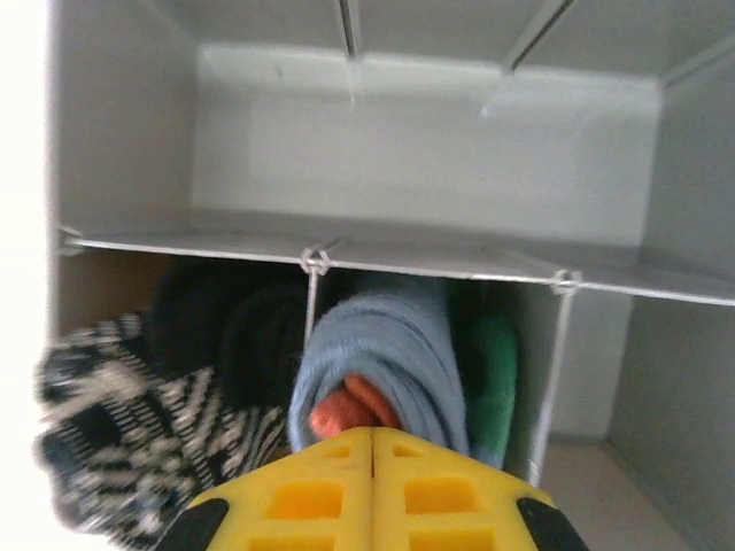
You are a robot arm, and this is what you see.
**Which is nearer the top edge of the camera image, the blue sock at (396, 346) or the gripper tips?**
the blue sock at (396, 346)

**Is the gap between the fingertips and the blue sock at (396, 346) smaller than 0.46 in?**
no

